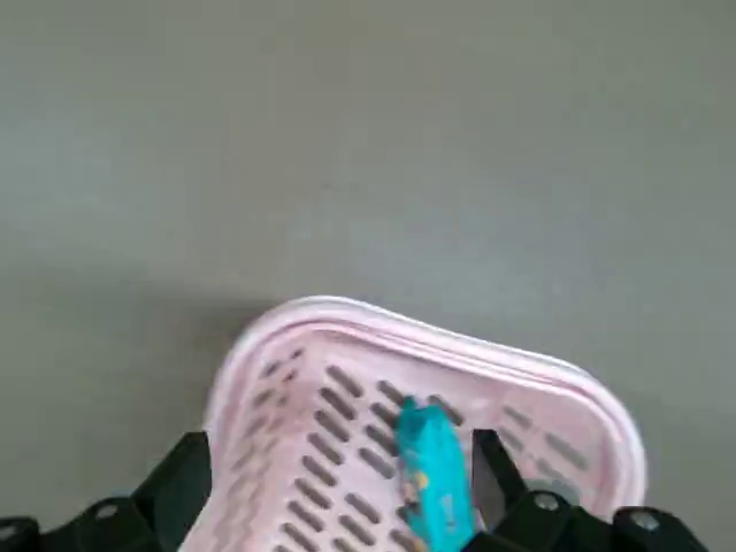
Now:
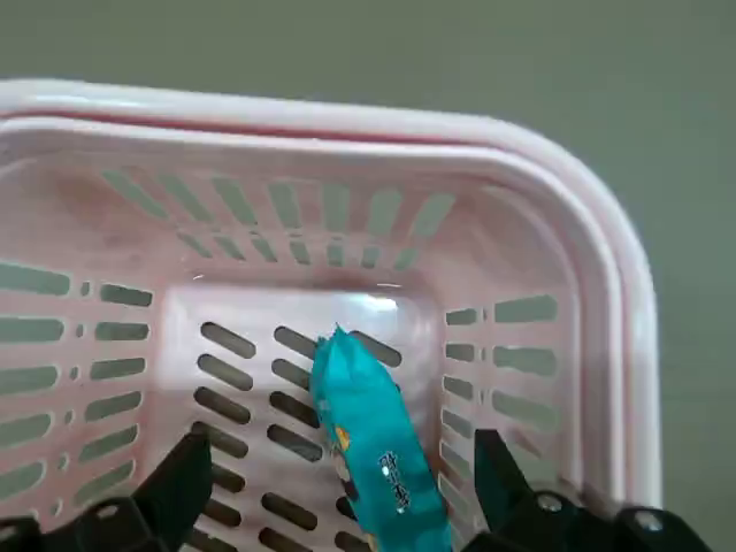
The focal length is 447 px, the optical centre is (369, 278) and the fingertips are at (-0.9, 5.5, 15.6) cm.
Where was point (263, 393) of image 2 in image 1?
[362, 423]
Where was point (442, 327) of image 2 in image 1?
[498, 408]
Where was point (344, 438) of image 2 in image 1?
[428, 482]
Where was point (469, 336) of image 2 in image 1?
[521, 434]
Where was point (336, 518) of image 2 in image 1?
[396, 520]
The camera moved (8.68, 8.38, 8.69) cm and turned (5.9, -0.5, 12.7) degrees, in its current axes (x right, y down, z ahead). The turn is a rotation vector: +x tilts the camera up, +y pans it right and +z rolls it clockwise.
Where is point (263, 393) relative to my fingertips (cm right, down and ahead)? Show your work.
In image 1: (362, 423)
Lens distortion: small
Corrected for the turn = (362, 423) rotated by (-5.9, 0.5, -12.7) degrees = (404, 473)
Shift in x = 404 - 263 = 141 px
Pixels from centre = 404 - 369 = 35 px
Depth = (focal length * move right - pixels from centre * move ahead) / shift = (447 * 8.68 - 35 * 8.69) / 141 = (3879.96 - 304.15) / 141 = 3575.81 / 141 = 25.4 cm
Right of the camera = (x - centre x) * depth / focal length = (263 - 369) * 25.4 / 447 = -6.0 cm
Down from the camera = (y - centre y) * depth / focal length = (393 - 278) * 25.4 / 447 = 6.5 cm
Offset = (right, down, depth) - fingertips = (-6.0, 6.5, 25.4) - (-0.9, 5.5, 15.6) = (-5.1, 1.0, 9.8) cm
Between the fingers? no
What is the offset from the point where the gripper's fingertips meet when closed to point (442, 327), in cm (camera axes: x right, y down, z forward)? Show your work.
In image 1: (498, 408)
Lens distortion: small
Corrected for the turn = (498, 408) rotated by (-5.9, 0.5, -12.7) degrees = (538, 426)
Shift in y = 426 - 327 = 99 px
Pixels from centre = 426 - 278 = 148 px
Depth = (focal length * move down - pixels from centre * move ahead) / shift = (447 * 8.38 - 148 * 8.69) / 99 = (3745.86 - 1286.12) / 99 = 2459.74 / 99 = 24.8 cm
Right of the camera = (x - centre x) * depth / focal length = (442 - 369) * 24.8 / 447 = 4.1 cm
Down from the camera = (y - centre y) * depth / focal length = (327 - 278) * 24.8 / 447 = 2.7 cm
Offset = (right, down, depth) - fingertips = (4.1, 2.7, 24.8) - (-0.9, 5.5, 15.6) = (5.0, -2.8, 9.2) cm
Between the fingers? no
